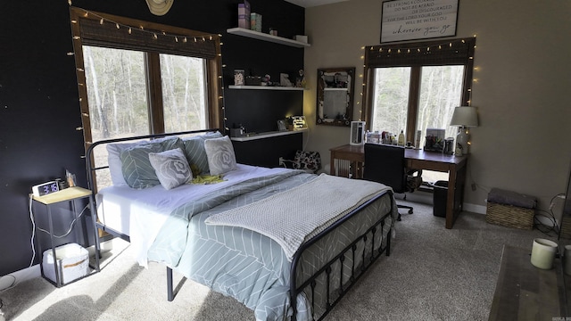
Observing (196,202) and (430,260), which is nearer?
(196,202)

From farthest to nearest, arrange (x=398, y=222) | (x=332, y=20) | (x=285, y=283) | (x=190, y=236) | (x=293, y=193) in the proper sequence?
(x=332, y=20), (x=398, y=222), (x=293, y=193), (x=190, y=236), (x=285, y=283)

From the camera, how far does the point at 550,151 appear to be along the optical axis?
3697mm

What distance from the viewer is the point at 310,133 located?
554 centimetres

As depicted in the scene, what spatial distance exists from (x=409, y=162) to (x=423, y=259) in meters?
1.18

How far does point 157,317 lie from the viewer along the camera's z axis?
224cm

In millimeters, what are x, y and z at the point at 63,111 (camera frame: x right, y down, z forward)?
(-1766, -394, 2740)

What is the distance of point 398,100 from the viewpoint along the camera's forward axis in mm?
4660

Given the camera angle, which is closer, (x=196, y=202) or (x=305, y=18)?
(x=196, y=202)

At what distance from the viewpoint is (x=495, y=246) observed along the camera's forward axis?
129 inches

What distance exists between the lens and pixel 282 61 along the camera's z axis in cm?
500

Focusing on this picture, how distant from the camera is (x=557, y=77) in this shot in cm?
358

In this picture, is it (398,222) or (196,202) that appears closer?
(196,202)

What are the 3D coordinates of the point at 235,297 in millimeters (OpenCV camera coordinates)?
(-285, 774, 1945)

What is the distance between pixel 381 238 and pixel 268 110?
265 centimetres

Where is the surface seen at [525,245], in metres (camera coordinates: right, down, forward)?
(2.31, 0.82, 3.30)

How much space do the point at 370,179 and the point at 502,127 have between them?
1.62m

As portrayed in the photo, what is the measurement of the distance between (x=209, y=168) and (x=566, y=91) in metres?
3.74

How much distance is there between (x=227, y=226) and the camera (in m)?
2.04

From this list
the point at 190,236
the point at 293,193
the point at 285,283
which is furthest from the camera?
the point at 293,193

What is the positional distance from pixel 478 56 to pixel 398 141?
1323 millimetres

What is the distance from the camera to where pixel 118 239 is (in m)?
3.17

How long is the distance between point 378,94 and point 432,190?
4.92 ft
